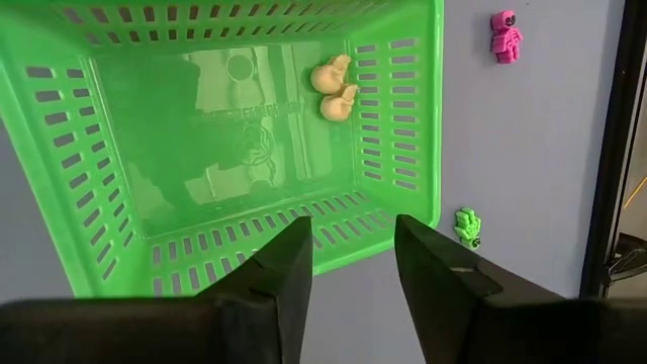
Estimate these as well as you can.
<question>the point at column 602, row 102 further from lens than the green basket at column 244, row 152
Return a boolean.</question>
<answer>True</answer>
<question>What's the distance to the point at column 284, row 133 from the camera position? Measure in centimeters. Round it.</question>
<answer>~18 centimeters.</answer>
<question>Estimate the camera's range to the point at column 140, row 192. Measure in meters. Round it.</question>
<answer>~0.15 meters.</answer>
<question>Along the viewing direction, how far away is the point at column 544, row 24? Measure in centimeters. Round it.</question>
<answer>~25 centimeters.</answer>
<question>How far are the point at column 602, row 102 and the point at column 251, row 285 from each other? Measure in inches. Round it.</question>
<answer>~15 inches.</answer>
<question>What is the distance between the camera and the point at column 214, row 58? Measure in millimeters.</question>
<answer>~155 millimeters.</answer>
